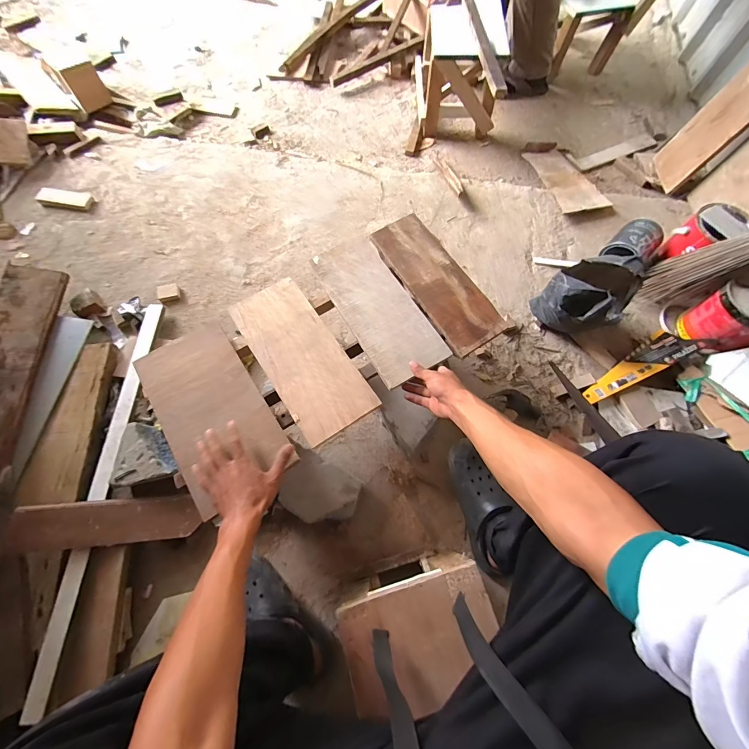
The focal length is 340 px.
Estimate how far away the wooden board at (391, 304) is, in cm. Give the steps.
Endpoints: (330, 249), (412, 375)
True size ≈ 31.5 cm
Size in the image = sqrt((412 - 330)^2 + (375 - 249)^2) = 150 px
Distance from the camera = focal length * true size / size in the image = 340 * 31.5 / 150 = 71.4 cm
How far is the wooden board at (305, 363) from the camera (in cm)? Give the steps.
Endpoints: (259, 291), (347, 427)
True size ≈ 31.8 cm
Size in the image = sqrt((347 - 259)^2 + (427 - 291)^2) = 162 px
Distance from the camera = focal length * true size / size in the image = 340 * 31.8 / 162 = 66.7 cm
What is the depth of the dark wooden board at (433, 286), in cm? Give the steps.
Endpoints: (393, 221), (486, 344)
True size ≈ 33.2 cm
Size in the image = sqrt((486 - 393)^2 + (344 - 221)^2) = 154 px
Distance from the camera = focal length * true size / size in the image = 340 * 33.2 / 154 = 73.3 cm
